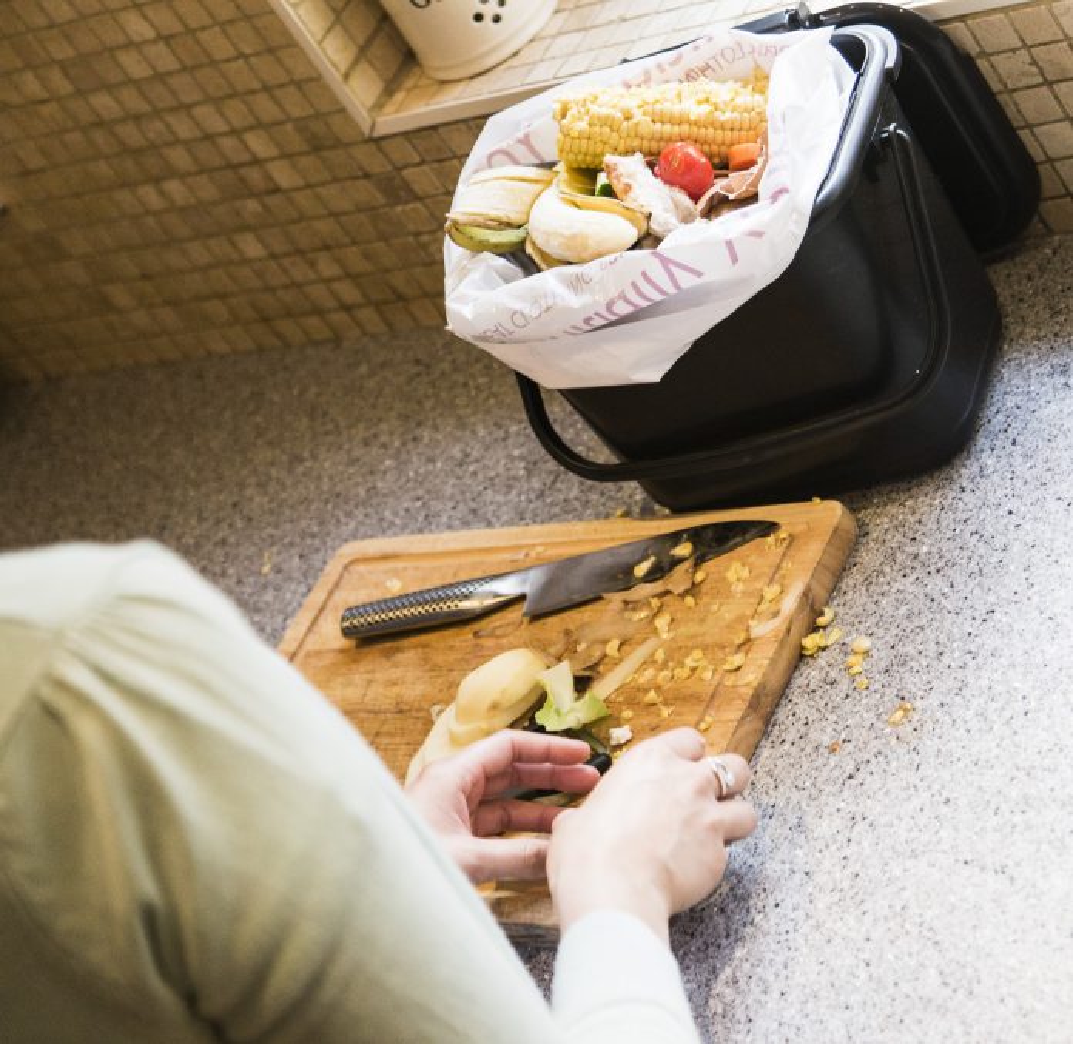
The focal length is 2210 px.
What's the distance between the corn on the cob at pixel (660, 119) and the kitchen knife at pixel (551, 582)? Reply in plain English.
Going straight from the corn on the cob at pixel (660, 119) to the kitchen knife at pixel (551, 582) covers 30.5 centimetres.
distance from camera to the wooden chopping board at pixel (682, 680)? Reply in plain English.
The range from the camera to the wooden chopping board at pixel (682, 680) is 133.0 centimetres.
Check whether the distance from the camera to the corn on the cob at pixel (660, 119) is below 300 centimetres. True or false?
True
